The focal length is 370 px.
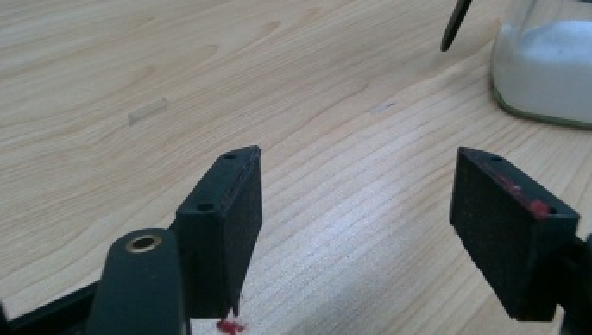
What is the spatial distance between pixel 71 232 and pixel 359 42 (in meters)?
0.195

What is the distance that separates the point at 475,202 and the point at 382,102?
0.126 meters

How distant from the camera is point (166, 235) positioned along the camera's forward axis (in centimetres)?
7.1

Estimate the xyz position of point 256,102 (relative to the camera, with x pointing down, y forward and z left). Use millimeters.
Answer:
(-36, 207, 22)

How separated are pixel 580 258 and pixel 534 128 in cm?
14.9

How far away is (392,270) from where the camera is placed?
14.0 centimetres

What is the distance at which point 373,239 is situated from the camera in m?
0.148

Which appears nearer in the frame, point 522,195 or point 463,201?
point 522,195

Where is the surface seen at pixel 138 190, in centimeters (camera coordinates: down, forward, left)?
(1.0, 16.8, 6.8)

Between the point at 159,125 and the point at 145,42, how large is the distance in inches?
3.39

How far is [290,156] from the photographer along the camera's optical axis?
0.179 meters

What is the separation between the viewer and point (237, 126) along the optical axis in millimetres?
193

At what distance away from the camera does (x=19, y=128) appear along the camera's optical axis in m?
0.196

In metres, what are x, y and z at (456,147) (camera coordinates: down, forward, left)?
(-0.010, 0.180, -0.080)

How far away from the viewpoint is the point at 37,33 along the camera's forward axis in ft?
0.848

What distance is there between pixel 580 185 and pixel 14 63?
0.319 metres

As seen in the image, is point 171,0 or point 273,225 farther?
point 171,0

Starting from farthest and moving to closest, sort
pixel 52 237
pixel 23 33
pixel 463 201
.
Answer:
pixel 23 33 > pixel 52 237 > pixel 463 201

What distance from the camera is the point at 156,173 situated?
6.88 inches

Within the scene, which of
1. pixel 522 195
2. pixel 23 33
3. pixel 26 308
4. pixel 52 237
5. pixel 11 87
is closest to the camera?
pixel 522 195

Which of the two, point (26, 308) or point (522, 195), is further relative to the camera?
point (26, 308)

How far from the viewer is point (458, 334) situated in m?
0.123

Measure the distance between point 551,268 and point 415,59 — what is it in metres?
0.189
